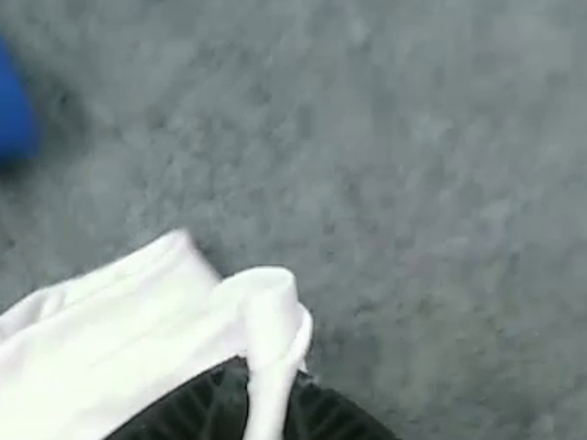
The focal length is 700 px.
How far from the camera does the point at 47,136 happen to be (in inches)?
6.98

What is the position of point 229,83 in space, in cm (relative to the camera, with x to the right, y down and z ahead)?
(-1.7, -3.7, 19.2)

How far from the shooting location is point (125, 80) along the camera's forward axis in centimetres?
18.4

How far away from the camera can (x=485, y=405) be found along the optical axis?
198mm

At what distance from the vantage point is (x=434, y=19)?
210 millimetres

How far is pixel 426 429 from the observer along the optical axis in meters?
0.193

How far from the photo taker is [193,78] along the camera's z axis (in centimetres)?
18.9

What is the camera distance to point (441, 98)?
208 millimetres

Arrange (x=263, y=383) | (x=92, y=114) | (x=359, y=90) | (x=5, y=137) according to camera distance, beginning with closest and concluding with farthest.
(x=263, y=383)
(x=5, y=137)
(x=92, y=114)
(x=359, y=90)

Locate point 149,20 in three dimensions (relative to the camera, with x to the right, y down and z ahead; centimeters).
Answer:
(-3.7, -5.2, 18.8)

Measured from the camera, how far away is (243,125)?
7.53 inches

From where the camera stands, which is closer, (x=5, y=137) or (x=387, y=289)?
(x=5, y=137)

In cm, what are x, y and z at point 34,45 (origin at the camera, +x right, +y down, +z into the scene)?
(-6.4, -4.3, 17.9)

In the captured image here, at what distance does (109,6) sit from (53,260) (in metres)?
0.066

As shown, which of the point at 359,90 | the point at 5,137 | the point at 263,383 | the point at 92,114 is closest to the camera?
the point at 263,383

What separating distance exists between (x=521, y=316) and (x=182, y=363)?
0.107 metres

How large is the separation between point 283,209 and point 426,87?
5.7 cm

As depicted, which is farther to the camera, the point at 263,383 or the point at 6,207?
the point at 6,207

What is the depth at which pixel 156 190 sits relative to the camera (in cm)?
18.3

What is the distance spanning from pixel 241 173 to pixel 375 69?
0.050 meters

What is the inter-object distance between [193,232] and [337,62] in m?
0.063

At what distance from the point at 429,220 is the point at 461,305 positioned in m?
0.027
